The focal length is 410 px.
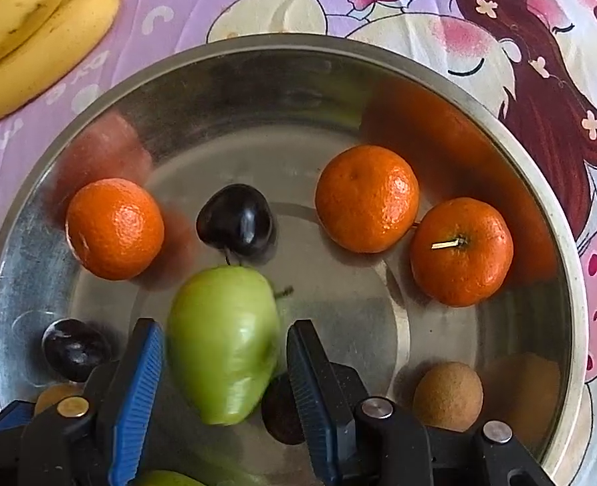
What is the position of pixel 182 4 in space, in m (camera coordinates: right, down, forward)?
(-0.060, -0.134, 0.196)

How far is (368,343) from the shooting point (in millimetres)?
153

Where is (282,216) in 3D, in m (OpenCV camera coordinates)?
(-0.006, -0.011, 0.166)

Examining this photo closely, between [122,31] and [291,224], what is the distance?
0.512 feet

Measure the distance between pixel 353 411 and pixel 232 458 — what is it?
0.089m

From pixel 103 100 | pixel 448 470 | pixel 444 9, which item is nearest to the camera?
pixel 448 470

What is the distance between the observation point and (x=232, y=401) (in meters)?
0.118

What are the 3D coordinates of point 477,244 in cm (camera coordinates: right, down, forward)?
(5.9, 0.1, 12.6)

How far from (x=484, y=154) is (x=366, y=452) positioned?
10.9 cm

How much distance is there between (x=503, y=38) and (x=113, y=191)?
191 millimetres

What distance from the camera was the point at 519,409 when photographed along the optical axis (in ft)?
0.420

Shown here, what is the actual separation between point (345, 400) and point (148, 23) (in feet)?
0.705

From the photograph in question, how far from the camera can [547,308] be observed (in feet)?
0.414

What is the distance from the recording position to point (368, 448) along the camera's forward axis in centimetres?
7.8

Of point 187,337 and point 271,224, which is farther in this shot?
point 271,224

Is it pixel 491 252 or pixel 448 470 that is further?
pixel 491 252

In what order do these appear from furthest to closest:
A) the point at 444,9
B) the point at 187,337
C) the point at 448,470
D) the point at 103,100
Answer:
the point at 444,9 → the point at 103,100 → the point at 187,337 → the point at 448,470

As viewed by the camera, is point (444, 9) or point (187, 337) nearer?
point (187, 337)

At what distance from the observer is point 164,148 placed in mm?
171

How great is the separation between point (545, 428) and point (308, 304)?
10.4 centimetres

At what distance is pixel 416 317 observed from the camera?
0.153 metres

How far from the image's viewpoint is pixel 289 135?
17.0 cm

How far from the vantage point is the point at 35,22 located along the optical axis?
16.9cm
